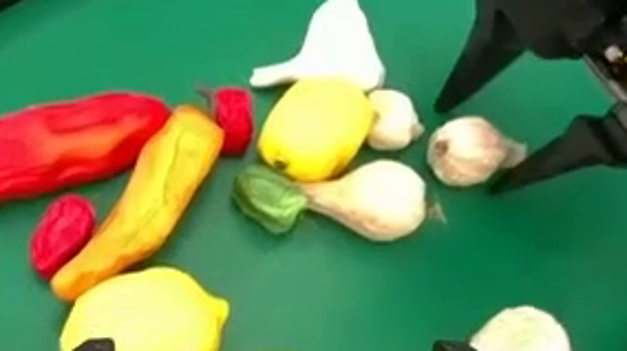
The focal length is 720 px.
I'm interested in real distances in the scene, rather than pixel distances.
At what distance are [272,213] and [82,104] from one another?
106mm

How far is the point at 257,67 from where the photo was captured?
43.1 centimetres

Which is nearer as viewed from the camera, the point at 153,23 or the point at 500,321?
the point at 500,321

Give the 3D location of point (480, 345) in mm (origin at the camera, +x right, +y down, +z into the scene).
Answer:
(74, 77, 334)

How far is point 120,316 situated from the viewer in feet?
0.871

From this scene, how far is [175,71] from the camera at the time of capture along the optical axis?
412 mm

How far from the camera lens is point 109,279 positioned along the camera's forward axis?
0.970 ft

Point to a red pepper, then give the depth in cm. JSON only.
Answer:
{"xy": [47, 146], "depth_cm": 32.0}

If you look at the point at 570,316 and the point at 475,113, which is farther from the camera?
the point at 475,113

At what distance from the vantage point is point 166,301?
27.3 cm

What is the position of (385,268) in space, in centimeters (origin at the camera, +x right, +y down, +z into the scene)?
(3.4, 4.7, 36.7)

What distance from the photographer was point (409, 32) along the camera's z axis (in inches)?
19.20

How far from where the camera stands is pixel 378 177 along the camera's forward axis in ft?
1.192

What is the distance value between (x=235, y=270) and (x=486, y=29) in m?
0.169

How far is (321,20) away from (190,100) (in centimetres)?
8.4

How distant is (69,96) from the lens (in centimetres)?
37.8

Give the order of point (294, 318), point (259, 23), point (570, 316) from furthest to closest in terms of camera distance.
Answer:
point (259, 23)
point (570, 316)
point (294, 318)

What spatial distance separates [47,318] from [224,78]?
7.15 inches
